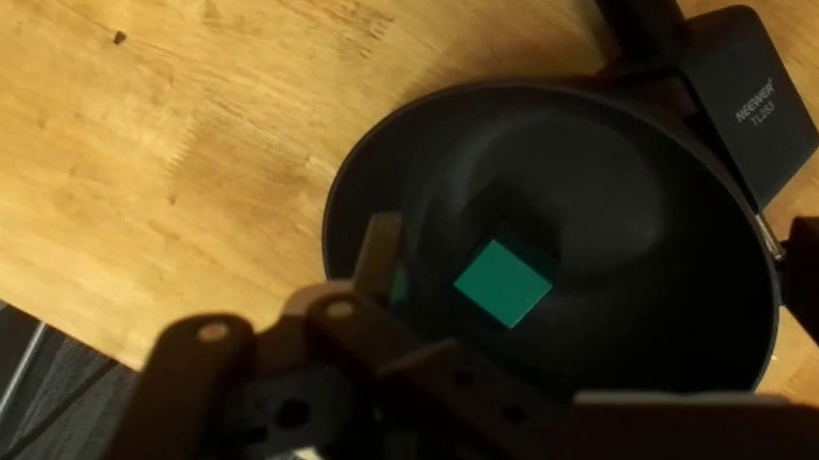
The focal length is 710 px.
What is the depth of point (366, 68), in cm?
31.9
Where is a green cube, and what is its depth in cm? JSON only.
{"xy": [500, 283], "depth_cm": 29.8}
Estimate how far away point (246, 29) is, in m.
0.315
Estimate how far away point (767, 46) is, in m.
0.271
